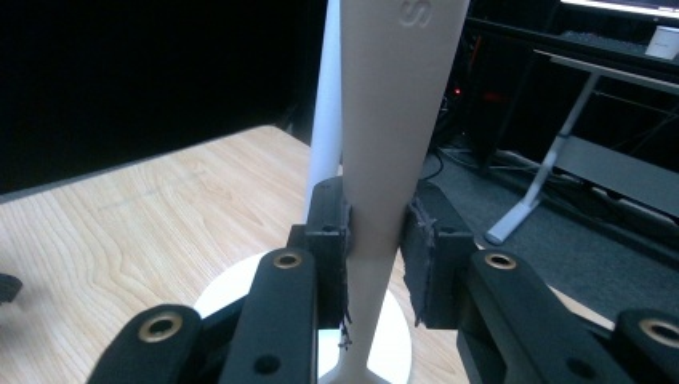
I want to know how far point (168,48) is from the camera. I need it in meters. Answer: approximately 1.24 m
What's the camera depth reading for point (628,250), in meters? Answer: approximately 1.37 m
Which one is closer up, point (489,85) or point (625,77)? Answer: point (625,77)
